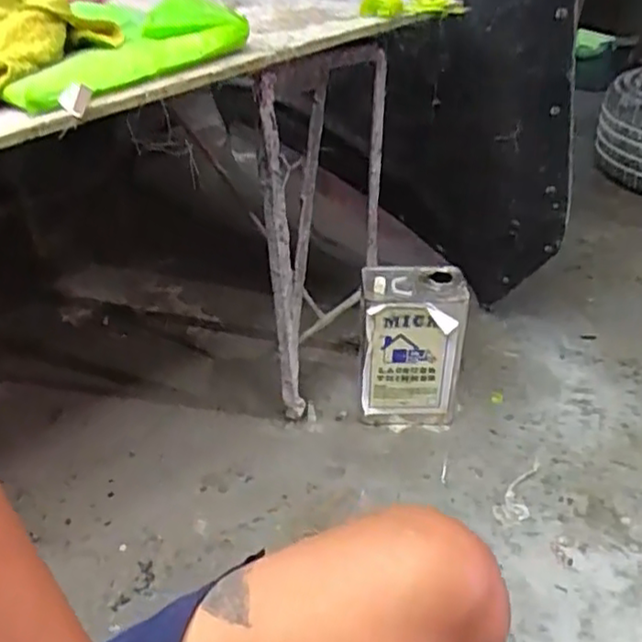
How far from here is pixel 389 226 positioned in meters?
1.834

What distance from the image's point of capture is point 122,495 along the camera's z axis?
101.0 centimetres

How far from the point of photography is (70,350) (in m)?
1.327

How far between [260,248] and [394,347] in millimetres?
659

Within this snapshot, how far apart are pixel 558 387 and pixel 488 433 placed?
182 millimetres

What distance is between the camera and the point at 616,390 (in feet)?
3.869

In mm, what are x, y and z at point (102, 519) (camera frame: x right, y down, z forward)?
(-311, 282, 970)

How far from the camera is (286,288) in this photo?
98.6 cm

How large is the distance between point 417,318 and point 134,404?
517 mm

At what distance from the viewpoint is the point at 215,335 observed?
133.3 cm

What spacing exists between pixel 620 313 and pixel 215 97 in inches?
68.32

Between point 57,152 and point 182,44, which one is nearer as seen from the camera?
point 182,44

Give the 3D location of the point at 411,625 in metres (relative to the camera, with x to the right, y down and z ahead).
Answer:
(0.050, 0.170, 0.381)

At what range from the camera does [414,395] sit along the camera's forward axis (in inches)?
42.54

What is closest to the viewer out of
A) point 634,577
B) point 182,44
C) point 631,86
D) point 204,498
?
point 182,44

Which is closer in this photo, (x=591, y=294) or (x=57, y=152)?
(x=591, y=294)

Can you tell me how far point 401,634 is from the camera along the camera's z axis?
0.379 m

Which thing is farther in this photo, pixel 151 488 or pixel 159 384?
pixel 159 384

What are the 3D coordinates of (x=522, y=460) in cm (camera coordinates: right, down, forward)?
(30.7, 21.3, 104.3)

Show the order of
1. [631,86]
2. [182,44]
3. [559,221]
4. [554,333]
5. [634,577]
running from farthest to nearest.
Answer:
[631,86]
[554,333]
[559,221]
[634,577]
[182,44]

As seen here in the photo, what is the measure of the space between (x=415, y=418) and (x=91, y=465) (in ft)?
1.703

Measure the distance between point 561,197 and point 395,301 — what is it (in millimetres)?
330

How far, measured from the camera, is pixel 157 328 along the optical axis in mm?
1371
